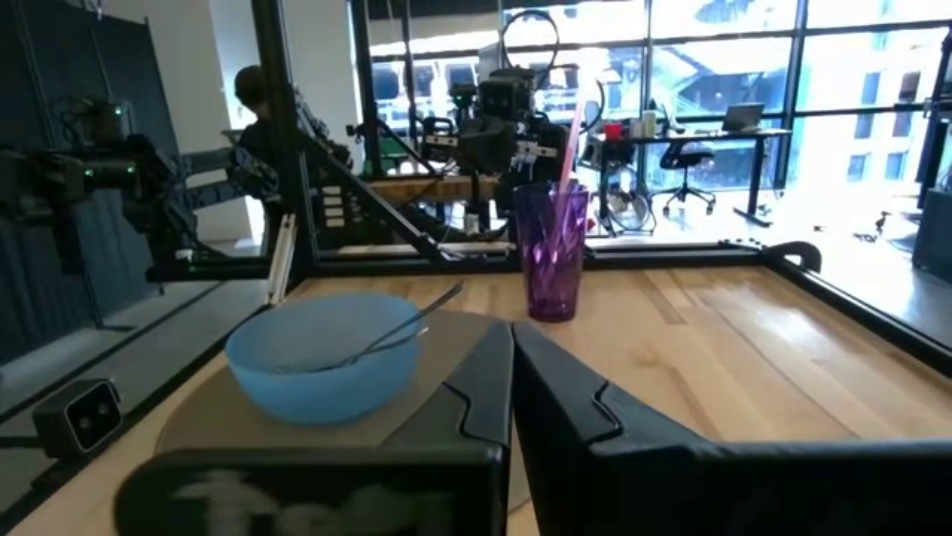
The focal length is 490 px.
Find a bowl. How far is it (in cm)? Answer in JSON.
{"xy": [313, 332], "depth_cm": 49.5}
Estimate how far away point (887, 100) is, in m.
4.194
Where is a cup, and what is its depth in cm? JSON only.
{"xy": [551, 209], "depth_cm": 53.9}
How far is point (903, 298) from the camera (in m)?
2.536
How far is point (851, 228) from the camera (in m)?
3.733
